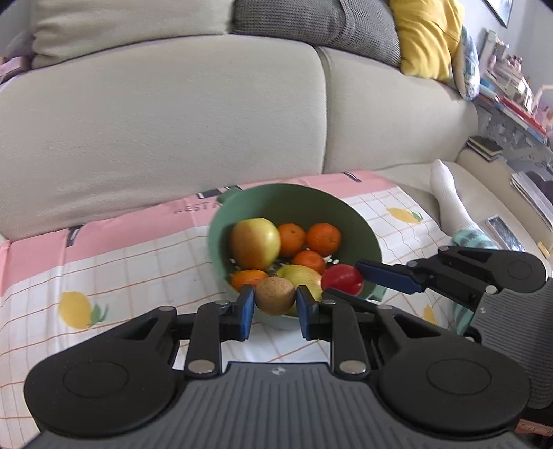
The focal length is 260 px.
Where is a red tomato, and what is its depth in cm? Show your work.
Position in the image: (342, 278)
Edge pixels: (322, 275), (363, 281)
Size in the image = sqrt((363 - 322)**2 + (281 - 275)**2) = 41 px
Real size ~ 3.0 cm
Depth = focal length * real size / size in the image = 260 * 3.0 / 41 = 19.0 cm
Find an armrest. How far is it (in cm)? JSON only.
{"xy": [494, 175], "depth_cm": 75.3}
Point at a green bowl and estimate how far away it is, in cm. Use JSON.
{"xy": [304, 206], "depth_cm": 35.3}
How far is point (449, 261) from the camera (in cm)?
14.1
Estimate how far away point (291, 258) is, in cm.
35.2
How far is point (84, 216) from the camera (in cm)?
36.5
